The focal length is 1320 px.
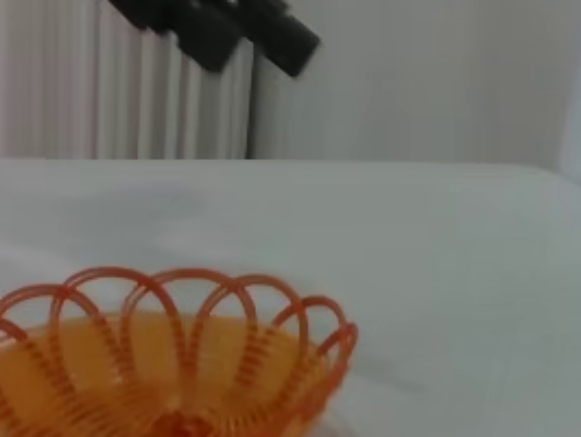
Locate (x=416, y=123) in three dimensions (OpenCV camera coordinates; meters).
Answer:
(0.131, -0.099, 1.389)

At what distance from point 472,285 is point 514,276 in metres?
0.03

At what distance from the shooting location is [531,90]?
1.16m

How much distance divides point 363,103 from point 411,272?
2.876 ft

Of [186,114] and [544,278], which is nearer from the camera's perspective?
[544,278]

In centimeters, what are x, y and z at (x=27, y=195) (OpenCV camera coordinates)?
(-14.5, -1.2, 73.6)

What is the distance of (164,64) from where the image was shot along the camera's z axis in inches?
73.57

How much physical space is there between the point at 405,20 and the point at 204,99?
21.95 inches

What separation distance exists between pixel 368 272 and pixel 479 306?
6.2cm

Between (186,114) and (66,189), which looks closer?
(66,189)

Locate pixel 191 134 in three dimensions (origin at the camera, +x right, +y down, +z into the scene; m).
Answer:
(-0.144, -0.121, 1.927)

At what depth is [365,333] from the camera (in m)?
0.58

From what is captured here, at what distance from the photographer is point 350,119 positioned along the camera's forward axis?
5.145 ft

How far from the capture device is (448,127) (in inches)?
51.74

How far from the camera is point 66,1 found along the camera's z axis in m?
1.79

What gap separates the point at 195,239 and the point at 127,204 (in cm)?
6.5

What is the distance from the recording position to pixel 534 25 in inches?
45.54

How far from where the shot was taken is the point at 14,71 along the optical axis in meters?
1.81

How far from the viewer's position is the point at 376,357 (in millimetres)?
553

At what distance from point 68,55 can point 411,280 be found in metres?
1.25
